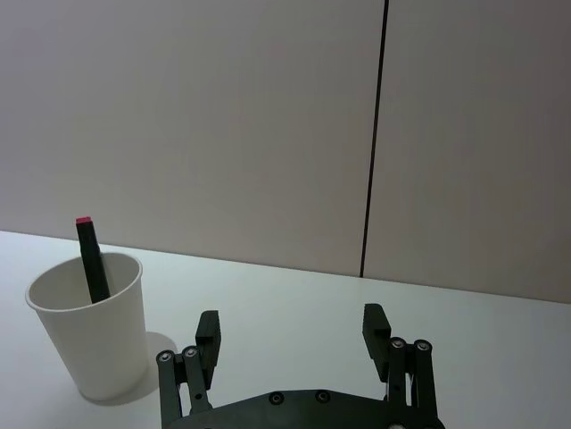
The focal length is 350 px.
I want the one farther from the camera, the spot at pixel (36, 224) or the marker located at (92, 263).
The spot at pixel (36, 224).
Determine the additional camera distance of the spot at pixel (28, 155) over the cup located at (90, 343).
0.274 m.
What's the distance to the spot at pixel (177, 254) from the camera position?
0.577 m.
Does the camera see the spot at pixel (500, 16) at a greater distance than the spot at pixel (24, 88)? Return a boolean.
False
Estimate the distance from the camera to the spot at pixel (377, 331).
0.150 m.
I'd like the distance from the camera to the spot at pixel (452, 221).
0.452 m.
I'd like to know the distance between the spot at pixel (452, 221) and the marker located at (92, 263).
0.419 m.
